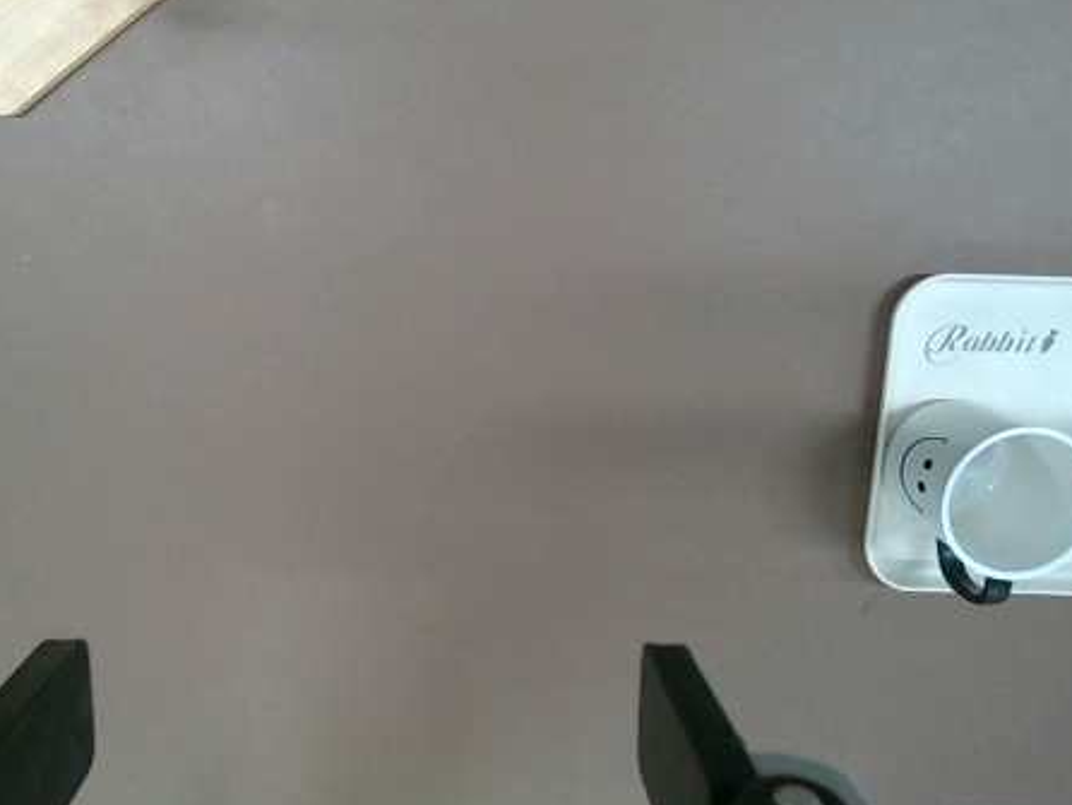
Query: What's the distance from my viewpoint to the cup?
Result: About 23.7 inches.
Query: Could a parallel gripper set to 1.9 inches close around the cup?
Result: No.
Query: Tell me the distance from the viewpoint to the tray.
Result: About 24.3 inches.
